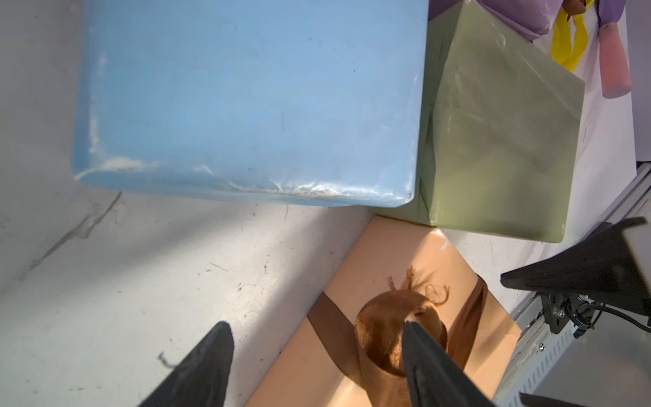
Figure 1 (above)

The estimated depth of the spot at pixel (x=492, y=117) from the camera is 0.16 m.
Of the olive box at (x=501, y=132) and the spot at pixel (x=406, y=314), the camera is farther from the olive box at (x=501, y=132).
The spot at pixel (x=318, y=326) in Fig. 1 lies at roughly 0.17 m from the camera.
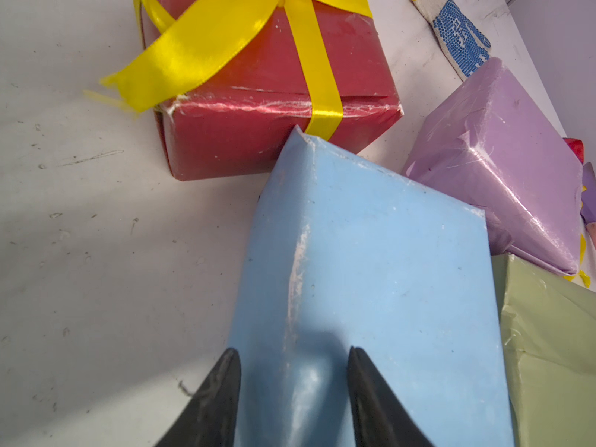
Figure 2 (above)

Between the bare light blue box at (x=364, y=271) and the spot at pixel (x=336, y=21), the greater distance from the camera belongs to the spot at pixel (x=336, y=21).
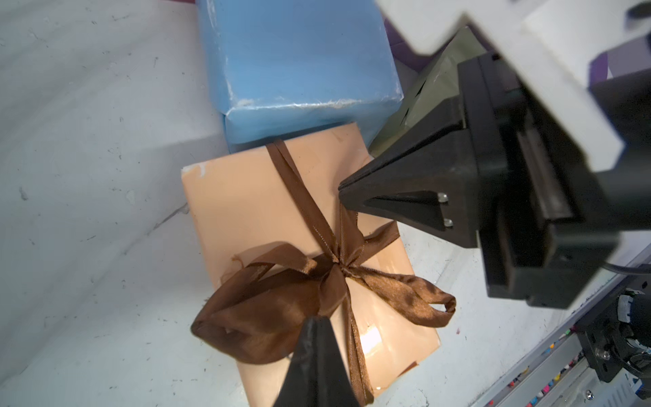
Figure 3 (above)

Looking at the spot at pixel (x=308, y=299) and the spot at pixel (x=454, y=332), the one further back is the spot at pixel (x=454, y=332).
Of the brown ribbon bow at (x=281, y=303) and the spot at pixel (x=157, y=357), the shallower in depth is the brown ribbon bow at (x=281, y=303).
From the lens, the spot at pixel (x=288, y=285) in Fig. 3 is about 0.12 m away.
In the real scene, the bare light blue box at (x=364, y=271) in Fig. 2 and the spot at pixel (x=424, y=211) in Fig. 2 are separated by 0.05 m, point to point.
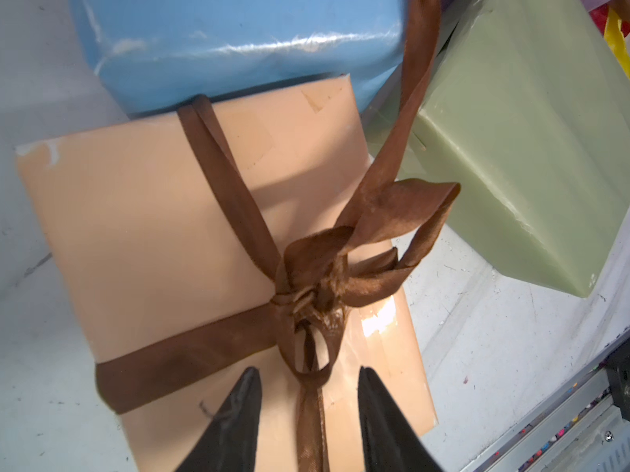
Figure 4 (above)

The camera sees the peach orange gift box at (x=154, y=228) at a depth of 0.10 m.
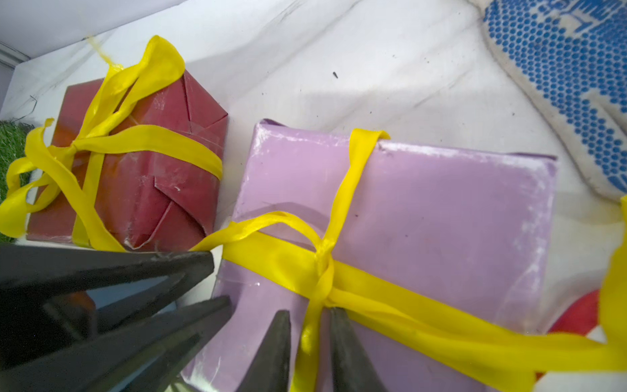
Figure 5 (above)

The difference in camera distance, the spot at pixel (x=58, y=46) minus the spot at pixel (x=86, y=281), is 0.35 m.
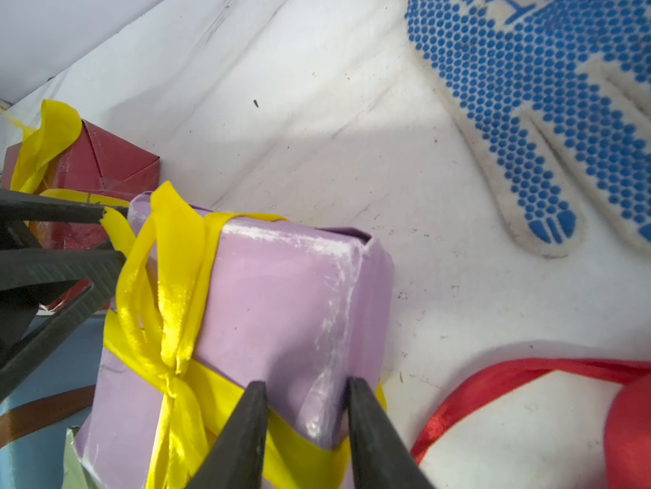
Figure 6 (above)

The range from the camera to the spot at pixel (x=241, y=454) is 0.06 m.
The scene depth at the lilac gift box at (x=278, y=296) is 0.10 m.
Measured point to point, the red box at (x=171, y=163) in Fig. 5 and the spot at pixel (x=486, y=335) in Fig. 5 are 0.20 m apart.
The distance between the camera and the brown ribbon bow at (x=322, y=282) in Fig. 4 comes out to 0.09 m.
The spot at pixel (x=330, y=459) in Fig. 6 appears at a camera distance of 0.09 m.
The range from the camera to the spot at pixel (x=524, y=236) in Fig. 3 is 0.08 m.
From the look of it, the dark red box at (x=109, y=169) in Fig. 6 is 0.21 m from the camera.
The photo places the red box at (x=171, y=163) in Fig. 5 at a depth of 0.16 m.
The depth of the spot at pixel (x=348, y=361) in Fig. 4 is 0.12 m.
